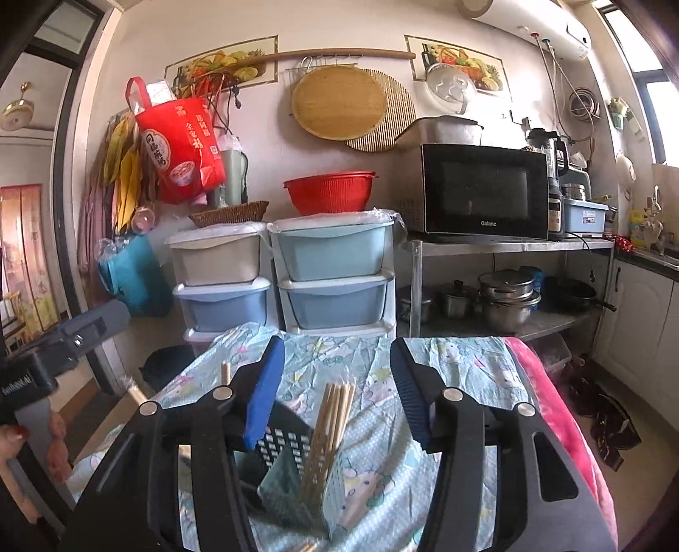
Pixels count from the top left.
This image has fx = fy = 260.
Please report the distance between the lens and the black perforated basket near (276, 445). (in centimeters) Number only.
24.3
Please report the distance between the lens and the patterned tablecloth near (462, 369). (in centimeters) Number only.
45.4
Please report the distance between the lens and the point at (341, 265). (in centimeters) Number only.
71.3
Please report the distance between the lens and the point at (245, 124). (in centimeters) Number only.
88.8
